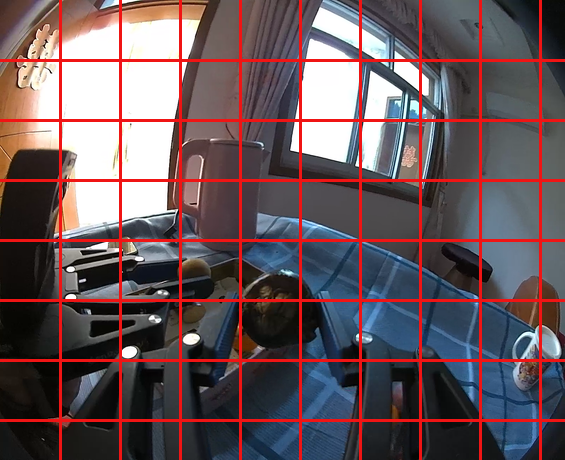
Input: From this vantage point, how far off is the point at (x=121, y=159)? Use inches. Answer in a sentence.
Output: The range from the camera to the point at (x=121, y=159) is 36.5 inches.
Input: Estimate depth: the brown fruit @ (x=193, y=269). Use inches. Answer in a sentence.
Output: In this image, the depth of the brown fruit @ (x=193, y=269) is roughly 6.3 inches.
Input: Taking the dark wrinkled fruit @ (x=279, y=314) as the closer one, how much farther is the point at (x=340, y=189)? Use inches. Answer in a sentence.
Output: How much farther the point at (x=340, y=189) is than the dark wrinkled fruit @ (x=279, y=314) from the camera: 51.6 inches.
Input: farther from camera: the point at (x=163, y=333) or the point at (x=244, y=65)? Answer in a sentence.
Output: Measured from the camera, the farther of the point at (x=163, y=333) and the point at (x=244, y=65) is the point at (x=244, y=65).
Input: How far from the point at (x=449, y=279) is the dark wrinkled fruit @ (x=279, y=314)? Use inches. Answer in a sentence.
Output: The segment joining the dark wrinkled fruit @ (x=279, y=314) and the point at (x=449, y=279) has a length of 88.3 inches.
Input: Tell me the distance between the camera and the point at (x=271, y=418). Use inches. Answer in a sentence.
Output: The z-distance from the camera to the point at (x=271, y=418) is 5.9 inches.
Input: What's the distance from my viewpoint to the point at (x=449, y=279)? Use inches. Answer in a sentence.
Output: The estimated depth of the point at (x=449, y=279) from the camera is 61.6 inches.
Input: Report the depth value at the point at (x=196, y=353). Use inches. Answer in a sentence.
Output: The camera is separated from the point at (x=196, y=353) by 2.8 inches.
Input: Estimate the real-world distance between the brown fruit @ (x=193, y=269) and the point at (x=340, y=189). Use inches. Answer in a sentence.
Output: The 3D distance between the brown fruit @ (x=193, y=269) and the point at (x=340, y=189) comes to 55.2 inches.
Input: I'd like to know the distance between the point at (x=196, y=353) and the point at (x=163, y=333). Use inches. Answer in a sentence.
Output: A string stretched from the point at (x=196, y=353) to the point at (x=163, y=333) would measure 1.6 inches.
